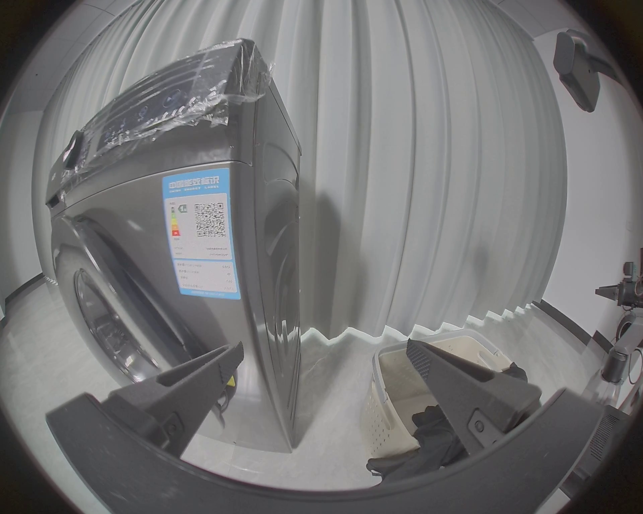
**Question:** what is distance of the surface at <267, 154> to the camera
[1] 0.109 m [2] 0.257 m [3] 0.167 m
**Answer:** 3

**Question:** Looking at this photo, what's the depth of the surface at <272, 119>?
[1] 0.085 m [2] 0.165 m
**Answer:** 2

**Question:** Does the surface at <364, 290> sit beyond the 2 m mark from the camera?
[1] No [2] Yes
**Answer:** 1

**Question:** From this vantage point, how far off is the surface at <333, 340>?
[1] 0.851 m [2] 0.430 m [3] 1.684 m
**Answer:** 1

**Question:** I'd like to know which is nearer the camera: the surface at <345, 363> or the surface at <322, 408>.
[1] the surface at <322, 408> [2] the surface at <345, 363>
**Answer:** 1

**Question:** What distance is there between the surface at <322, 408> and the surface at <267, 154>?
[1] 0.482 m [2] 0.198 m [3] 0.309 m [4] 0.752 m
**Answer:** 4

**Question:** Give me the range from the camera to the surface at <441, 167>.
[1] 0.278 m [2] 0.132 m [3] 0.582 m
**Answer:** 3

